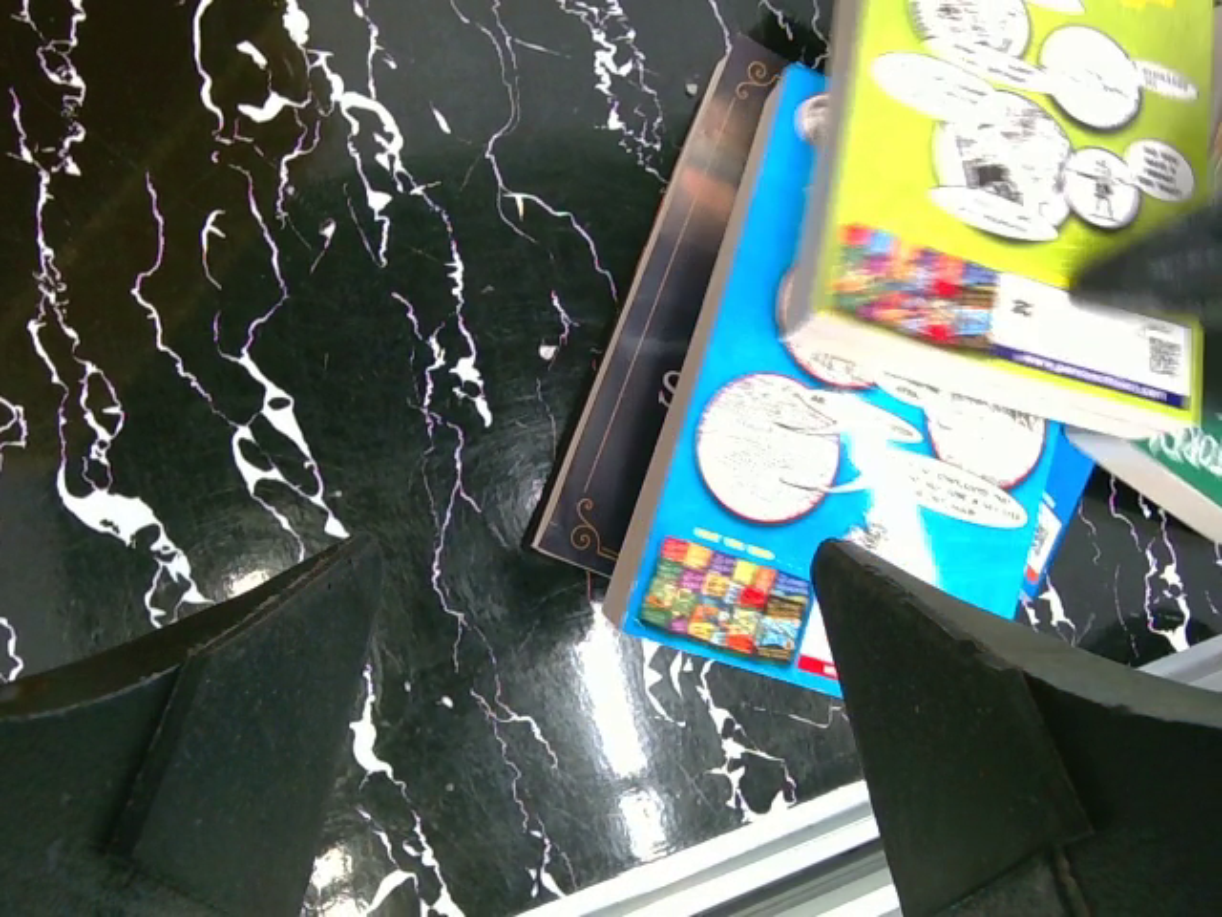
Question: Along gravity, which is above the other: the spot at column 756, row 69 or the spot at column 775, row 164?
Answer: the spot at column 775, row 164

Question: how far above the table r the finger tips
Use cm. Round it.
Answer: around 13 cm

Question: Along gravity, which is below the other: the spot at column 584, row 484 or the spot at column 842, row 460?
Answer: the spot at column 584, row 484

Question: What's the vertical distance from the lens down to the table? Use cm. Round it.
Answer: around 28 cm

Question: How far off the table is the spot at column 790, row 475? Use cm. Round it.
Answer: around 6 cm

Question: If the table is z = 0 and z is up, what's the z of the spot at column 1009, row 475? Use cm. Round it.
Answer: around 6 cm

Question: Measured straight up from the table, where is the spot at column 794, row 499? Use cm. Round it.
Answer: around 6 cm

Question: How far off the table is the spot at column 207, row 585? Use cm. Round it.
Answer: around 0 cm

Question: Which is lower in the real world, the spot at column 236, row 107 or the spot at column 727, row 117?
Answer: the spot at column 236, row 107

